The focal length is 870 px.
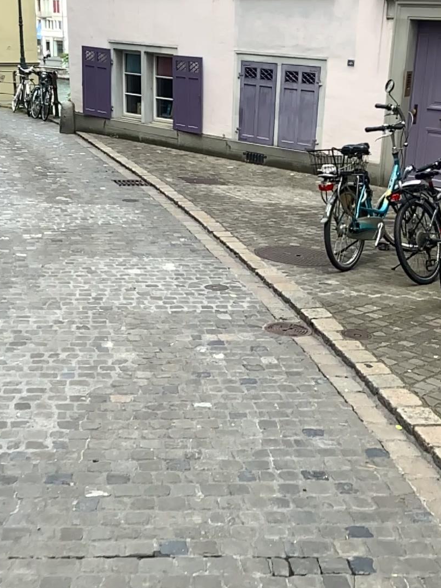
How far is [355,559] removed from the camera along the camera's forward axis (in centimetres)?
283

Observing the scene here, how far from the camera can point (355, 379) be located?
4506 mm

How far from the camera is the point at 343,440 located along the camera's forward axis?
3.78 meters

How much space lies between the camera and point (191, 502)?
10.3 ft

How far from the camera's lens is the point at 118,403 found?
4023 mm

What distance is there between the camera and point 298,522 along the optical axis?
3.05m

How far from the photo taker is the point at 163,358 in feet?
15.3

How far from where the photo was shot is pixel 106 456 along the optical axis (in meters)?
3.48

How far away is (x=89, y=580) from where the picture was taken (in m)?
2.61
